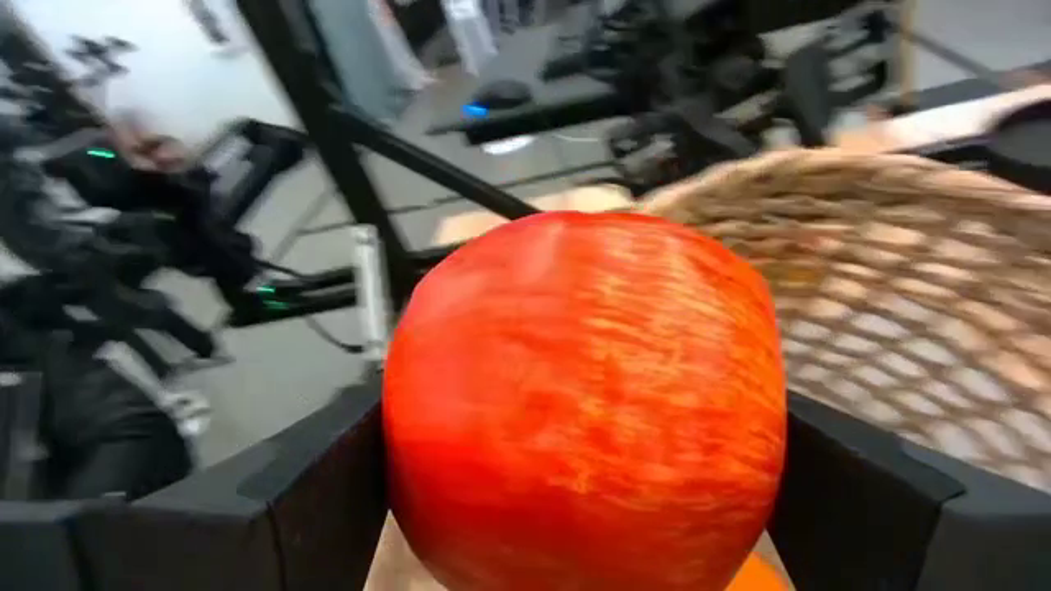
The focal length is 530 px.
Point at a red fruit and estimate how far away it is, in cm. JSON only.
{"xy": [585, 384], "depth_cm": 7.3}
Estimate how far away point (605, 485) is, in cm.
7.0
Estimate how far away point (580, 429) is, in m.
0.071
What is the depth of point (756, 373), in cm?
7.7
